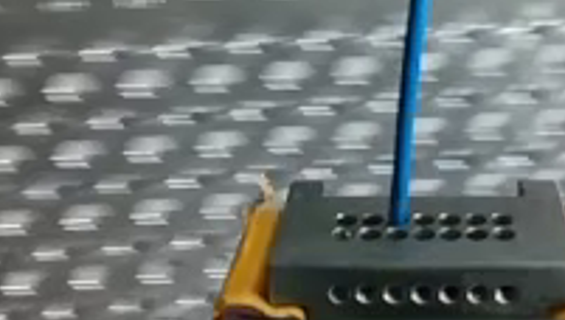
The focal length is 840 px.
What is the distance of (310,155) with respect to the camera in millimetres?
253

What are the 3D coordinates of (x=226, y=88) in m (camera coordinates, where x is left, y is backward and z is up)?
(0.016, -0.247, 0.021)

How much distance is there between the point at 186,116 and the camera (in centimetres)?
25.1

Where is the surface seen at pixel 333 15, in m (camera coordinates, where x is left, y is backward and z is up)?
(-0.014, -0.237, 0.041)

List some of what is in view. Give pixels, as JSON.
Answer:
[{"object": "cable", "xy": [414, 7]}]

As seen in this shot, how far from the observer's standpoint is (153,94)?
248mm

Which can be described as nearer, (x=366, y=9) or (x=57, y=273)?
(x=366, y=9)

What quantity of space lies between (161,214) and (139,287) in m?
0.026

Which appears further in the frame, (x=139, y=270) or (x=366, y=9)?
(x=139, y=270)

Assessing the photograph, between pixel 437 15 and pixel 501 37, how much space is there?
0.067 ft

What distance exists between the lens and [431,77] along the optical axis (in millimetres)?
243

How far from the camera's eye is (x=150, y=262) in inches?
10.56

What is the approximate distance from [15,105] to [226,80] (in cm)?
5.9

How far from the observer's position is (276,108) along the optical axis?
0.248 meters

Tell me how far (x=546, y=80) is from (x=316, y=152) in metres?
0.072

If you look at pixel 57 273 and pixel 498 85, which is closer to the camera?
pixel 498 85

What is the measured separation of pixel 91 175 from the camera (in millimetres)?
258

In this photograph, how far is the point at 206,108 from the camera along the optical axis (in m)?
0.249
